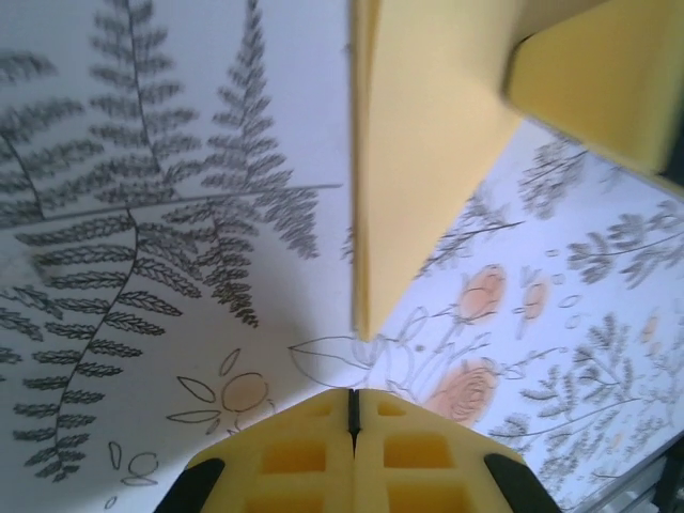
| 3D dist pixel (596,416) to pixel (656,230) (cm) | 9 |
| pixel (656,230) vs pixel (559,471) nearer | pixel (656,230) |
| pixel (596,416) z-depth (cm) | 20 |
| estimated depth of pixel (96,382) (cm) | 8 |
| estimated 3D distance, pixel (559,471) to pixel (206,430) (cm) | 18 |
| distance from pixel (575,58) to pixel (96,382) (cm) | 11 |
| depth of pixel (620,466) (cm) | 23 |
